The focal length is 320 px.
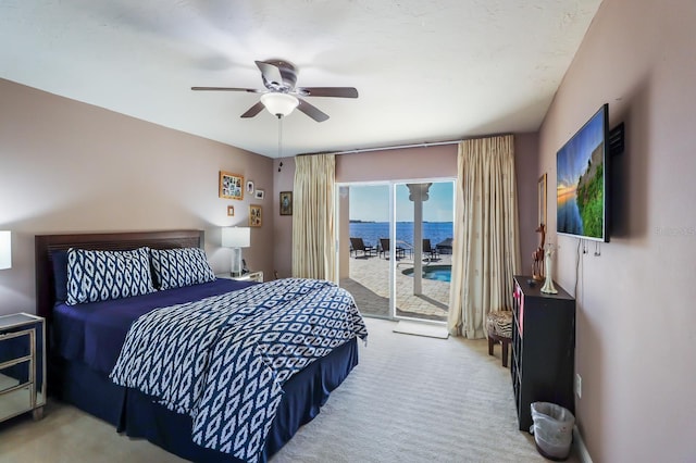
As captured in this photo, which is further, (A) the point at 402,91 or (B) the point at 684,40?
(A) the point at 402,91

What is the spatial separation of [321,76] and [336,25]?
66 centimetres

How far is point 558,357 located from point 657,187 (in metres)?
1.48

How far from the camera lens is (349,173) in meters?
5.07

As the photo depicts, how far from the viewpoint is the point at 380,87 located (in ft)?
8.91

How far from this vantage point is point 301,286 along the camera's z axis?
3023mm

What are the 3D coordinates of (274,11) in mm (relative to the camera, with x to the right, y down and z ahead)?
(-402, -1205, 1750)

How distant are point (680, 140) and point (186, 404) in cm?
249

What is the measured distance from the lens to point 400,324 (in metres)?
4.60

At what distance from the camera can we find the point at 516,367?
8.64 ft

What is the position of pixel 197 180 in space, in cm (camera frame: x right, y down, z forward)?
(-199, -67, 422)

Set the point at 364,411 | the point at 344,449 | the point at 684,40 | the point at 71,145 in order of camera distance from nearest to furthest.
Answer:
1. the point at 684,40
2. the point at 344,449
3. the point at 364,411
4. the point at 71,145

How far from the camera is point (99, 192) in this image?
3205mm

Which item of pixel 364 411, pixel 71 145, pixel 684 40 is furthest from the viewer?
pixel 71 145

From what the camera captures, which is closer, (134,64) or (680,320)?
(680,320)

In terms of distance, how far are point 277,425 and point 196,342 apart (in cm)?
73

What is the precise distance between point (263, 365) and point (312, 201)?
11.9 ft

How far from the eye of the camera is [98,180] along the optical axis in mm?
3195

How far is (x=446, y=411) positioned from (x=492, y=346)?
4.65 feet

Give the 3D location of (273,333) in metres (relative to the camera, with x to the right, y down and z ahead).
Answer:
(-0.47, 0.64, 2.03)

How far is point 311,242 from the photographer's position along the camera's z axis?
5199 millimetres

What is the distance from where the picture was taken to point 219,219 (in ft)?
15.0

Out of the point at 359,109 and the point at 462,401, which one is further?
the point at 359,109
